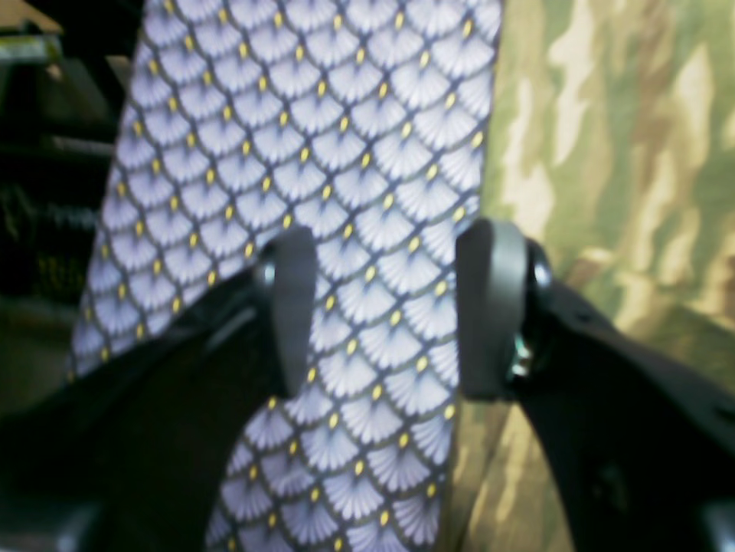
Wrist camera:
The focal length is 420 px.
**Question:** what depth is pixel 723,89 at
[a] 41mm
[b] 88mm
[c] 188mm
**Answer:** [c] 188mm

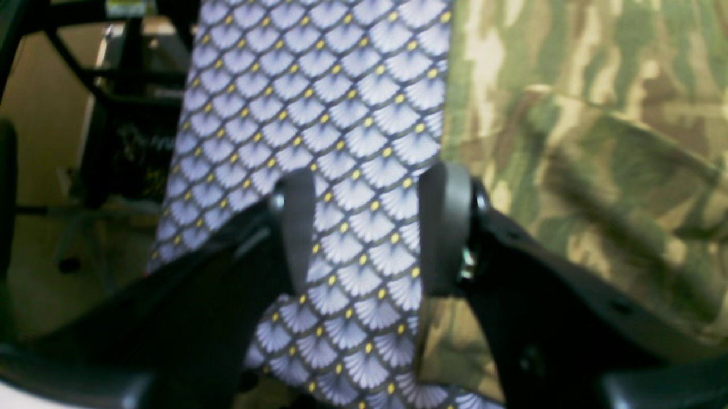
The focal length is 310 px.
**Question:** what depth is pixel 251,186 at
[a] 1203mm
[b] 261mm
[c] 121mm
[d] 560mm
**Answer:** [b] 261mm

